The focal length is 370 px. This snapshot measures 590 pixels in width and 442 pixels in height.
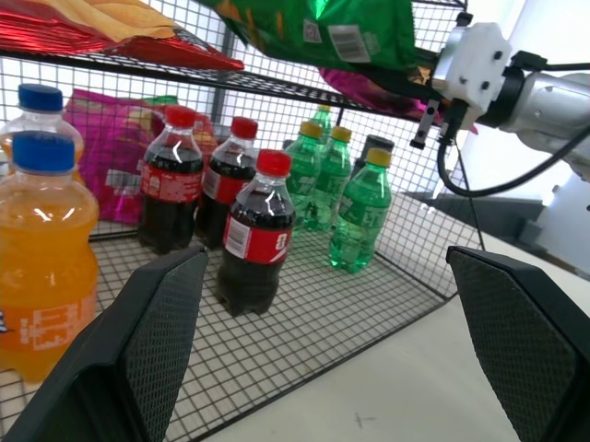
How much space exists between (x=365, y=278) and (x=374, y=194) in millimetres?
113

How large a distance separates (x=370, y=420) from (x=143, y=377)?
9.95 inches

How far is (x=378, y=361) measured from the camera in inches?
13.05

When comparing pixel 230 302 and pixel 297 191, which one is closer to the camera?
pixel 230 302

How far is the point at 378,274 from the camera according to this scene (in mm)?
488

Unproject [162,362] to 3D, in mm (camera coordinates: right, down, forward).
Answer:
(-26, 27, 72)

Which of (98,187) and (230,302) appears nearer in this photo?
(230,302)

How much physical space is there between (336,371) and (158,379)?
10.38 inches

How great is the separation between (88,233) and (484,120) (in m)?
0.311

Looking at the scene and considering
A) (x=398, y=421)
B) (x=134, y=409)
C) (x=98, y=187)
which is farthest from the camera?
(x=98, y=187)

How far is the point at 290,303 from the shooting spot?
1.255ft

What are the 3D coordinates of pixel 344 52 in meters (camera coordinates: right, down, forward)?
(0.034, -0.121, 0.250)

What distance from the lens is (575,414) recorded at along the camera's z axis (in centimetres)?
6.2

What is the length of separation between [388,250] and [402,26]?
1.256 ft

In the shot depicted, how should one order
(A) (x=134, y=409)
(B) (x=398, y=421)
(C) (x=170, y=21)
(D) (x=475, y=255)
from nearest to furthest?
(A) (x=134, y=409) < (D) (x=475, y=255) < (C) (x=170, y=21) < (B) (x=398, y=421)

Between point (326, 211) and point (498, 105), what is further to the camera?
point (326, 211)

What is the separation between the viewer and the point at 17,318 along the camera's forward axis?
21.1 cm

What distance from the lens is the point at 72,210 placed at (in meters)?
0.210

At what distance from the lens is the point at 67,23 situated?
0.146 metres

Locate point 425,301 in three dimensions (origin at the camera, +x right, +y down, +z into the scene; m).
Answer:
(0.163, 0.096, 0.453)

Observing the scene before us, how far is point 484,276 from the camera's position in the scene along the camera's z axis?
85 mm

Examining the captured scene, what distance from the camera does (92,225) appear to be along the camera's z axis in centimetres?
22.6

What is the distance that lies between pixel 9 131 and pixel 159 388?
299 millimetres
